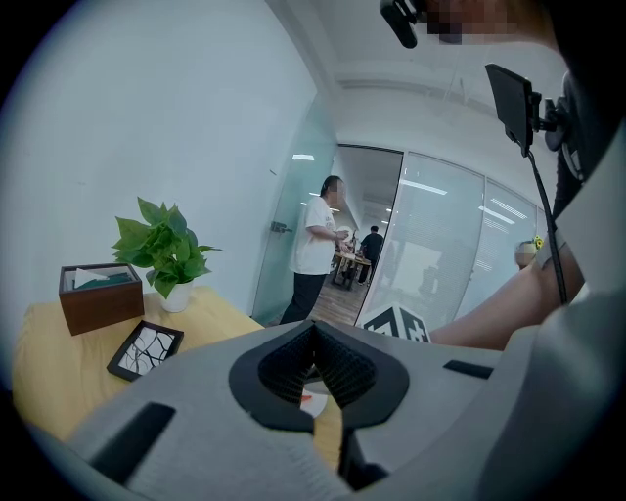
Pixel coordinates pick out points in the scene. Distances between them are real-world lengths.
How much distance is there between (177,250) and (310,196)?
1.45 meters

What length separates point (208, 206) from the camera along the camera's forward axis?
27.00 inches

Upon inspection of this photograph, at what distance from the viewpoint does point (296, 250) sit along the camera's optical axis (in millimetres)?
1162

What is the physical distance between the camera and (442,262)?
1.36 metres

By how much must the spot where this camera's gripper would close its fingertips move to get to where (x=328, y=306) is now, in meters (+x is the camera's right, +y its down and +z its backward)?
(0.239, 0.905, -2.198)

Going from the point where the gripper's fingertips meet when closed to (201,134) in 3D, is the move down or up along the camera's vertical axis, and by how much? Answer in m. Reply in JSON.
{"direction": "up", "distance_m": 0.603}

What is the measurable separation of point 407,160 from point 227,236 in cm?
208.0

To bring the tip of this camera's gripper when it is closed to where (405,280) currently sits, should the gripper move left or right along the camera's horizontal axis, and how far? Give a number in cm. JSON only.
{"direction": "right", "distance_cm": 105.4}

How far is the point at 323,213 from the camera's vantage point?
115.5 cm

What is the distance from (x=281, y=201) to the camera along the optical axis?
3.921ft

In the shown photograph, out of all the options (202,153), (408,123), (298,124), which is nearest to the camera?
(202,153)

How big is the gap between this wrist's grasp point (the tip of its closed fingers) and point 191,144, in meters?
0.87

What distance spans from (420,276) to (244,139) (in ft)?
6.71

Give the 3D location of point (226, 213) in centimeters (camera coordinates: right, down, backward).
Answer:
(-51.6, -20.6, -79.6)

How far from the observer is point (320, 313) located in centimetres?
203.0

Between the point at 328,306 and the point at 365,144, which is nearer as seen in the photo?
the point at 365,144

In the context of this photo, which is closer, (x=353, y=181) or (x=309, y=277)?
(x=309, y=277)

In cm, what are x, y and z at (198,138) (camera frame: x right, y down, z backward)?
(-54.8, -52.5, -49.8)

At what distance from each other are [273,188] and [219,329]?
40.09 inches

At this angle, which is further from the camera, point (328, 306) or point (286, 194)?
point (328, 306)

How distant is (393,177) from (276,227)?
1881 mm

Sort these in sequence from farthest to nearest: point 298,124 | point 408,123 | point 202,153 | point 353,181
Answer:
1. point 353,181
2. point 408,123
3. point 298,124
4. point 202,153

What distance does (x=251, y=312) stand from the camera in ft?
3.99

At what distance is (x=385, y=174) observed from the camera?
1957mm

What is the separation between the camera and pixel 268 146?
35.30 inches

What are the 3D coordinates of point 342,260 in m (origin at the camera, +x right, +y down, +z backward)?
(0.744, 0.314, -3.627)

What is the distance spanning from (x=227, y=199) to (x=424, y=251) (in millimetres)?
1924
